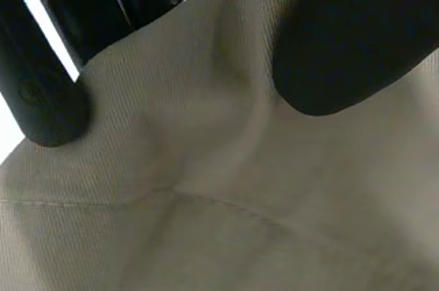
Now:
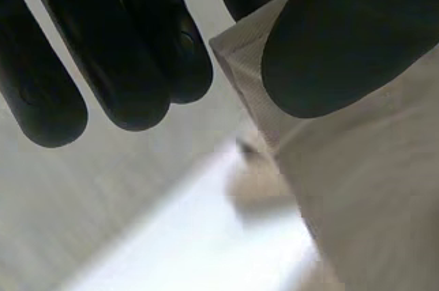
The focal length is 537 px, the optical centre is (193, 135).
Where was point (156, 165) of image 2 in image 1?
out of view
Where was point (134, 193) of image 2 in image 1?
out of view
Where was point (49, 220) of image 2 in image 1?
out of view
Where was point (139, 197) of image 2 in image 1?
out of view
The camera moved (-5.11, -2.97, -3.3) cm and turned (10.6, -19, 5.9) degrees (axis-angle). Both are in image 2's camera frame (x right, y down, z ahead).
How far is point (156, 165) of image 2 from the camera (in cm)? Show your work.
In image 1: out of view, so can't triangulate
Estimated depth ≈ 67.8 cm
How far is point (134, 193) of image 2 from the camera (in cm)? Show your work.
In image 1: out of view, so can't triangulate
Estimated depth ≈ 67.8 cm
